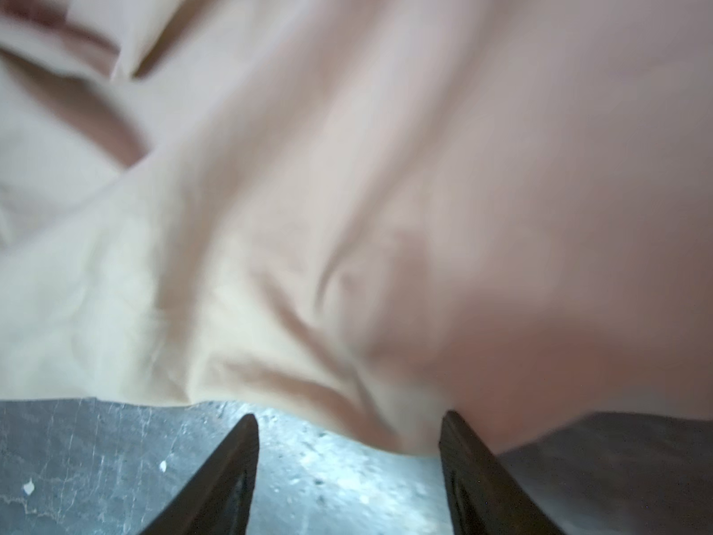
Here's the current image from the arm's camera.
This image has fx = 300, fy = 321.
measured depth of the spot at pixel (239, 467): 3 inches
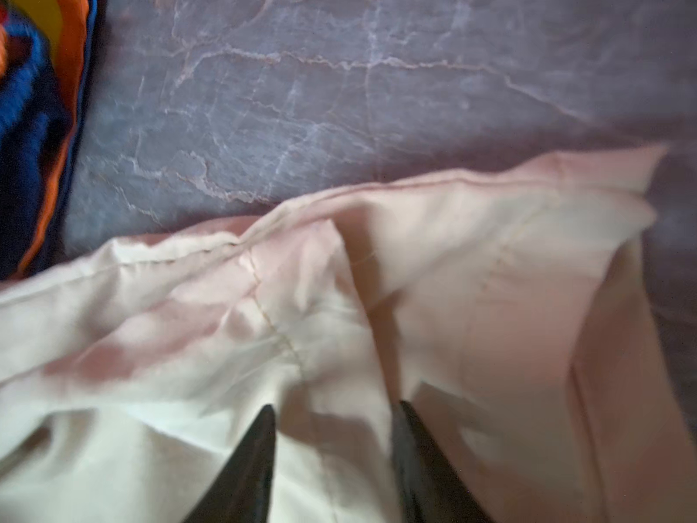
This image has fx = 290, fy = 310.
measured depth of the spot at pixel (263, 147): 6 inches
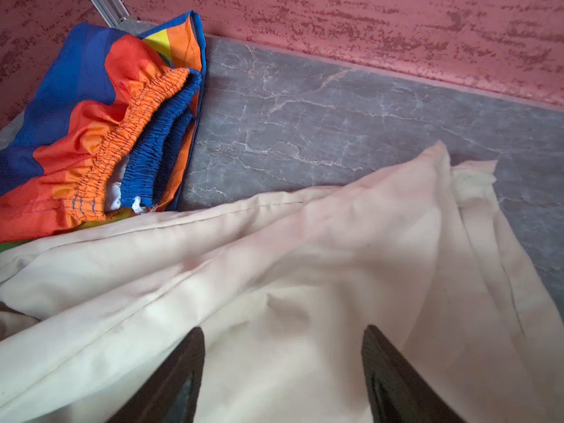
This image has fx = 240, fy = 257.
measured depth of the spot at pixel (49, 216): 8 inches
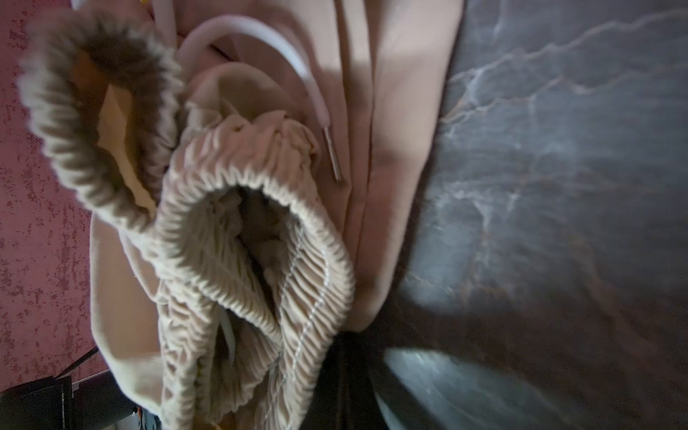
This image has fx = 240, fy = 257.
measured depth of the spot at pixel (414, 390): 3 inches
